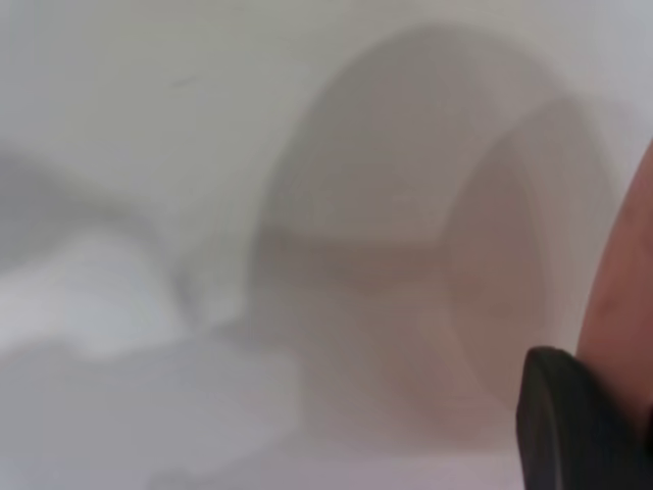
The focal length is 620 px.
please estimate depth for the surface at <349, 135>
19.0 cm.

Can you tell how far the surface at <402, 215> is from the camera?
20.2 cm.

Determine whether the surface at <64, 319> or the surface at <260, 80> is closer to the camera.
The surface at <64, 319>.

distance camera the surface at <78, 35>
14.6 cm.

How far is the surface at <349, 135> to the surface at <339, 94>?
1.2 cm.

